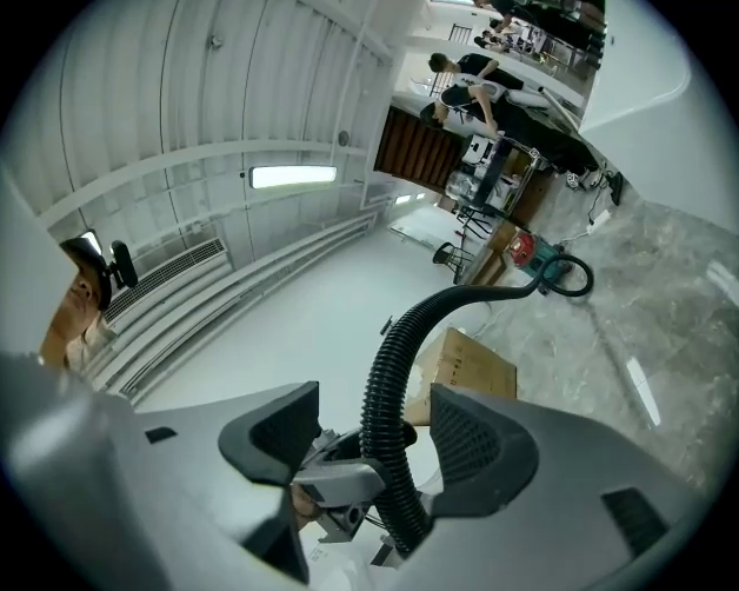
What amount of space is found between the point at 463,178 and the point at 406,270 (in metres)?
2.151

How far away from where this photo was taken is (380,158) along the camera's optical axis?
9.643 feet

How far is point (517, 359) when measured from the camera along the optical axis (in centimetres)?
109.6

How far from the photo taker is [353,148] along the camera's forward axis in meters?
2.219

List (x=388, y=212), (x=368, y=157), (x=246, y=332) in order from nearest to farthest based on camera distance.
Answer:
(x=246, y=332)
(x=368, y=157)
(x=388, y=212)

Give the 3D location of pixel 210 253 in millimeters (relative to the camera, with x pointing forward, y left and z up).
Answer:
(1276, 1446, 382)

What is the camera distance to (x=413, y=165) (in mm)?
3289

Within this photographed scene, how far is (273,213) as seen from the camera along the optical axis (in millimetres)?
1937

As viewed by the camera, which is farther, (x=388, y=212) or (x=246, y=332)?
(x=388, y=212)

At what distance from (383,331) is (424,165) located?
375.5 centimetres

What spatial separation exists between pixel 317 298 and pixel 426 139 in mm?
3869

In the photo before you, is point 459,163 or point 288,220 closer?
point 288,220

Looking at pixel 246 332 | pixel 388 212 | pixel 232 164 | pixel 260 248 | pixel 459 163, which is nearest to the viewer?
pixel 232 164

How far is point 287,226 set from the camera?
7.432 feet

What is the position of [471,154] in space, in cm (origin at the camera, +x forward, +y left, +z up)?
(245.2, -183.0, 254.3)

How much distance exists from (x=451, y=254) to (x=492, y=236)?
960mm

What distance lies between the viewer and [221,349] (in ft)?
4.915

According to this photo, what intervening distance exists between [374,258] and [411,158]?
2.322 m

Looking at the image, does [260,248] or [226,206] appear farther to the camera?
[260,248]

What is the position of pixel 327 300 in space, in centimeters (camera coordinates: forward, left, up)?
(230.0, 54.9, -7.0)

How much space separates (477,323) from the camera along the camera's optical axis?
201.0 centimetres

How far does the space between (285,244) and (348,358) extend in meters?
1.832

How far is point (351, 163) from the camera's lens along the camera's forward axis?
2.611 m
